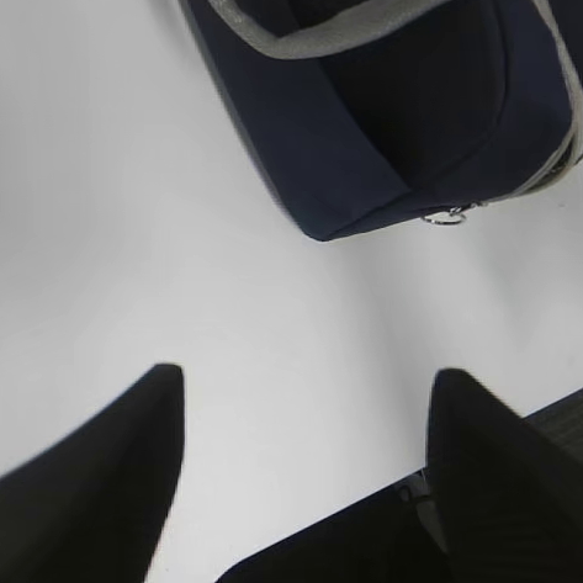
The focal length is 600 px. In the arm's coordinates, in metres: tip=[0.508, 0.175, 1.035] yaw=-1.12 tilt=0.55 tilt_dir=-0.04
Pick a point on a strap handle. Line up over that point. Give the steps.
Strap handle: at (303, 40)
Where the gripper would land: (185, 362)
Gap right in the picture ≈ 0.031 m
Gap up in the picture ≈ 0.143 m
Picture right, in the arm's axes = (cos(yaw), sin(yaw)) = (cos(-1.12), sin(-1.12)) = (0.436, -0.900)
Picture up, in the arm's axes = (-sin(yaw), cos(yaw)) = (0.900, 0.436)
Move = gap right × picture right + gap up × picture up = 0.031 × (0.436, -0.900) + 0.143 × (0.900, 0.436) = (0.142, 0.034) m
Goal = tip + move = (0.508, 0.175) + (0.142, 0.034) = (0.650, 0.209) m
Distance to move = √(0.142² + 0.034²) = 0.146 m
Lined up before the move (within 0.02 m)? 0.146 ≥ 0.02, so no
